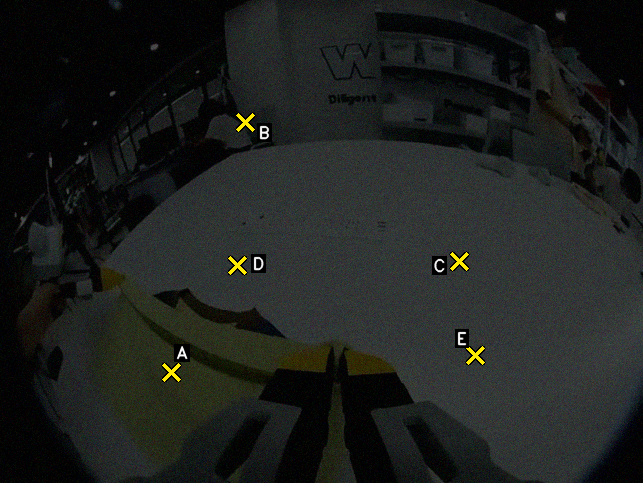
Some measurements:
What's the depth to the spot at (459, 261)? 232mm
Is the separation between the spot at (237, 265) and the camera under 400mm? yes
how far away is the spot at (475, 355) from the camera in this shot 143mm
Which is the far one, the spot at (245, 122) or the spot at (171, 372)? the spot at (245, 122)
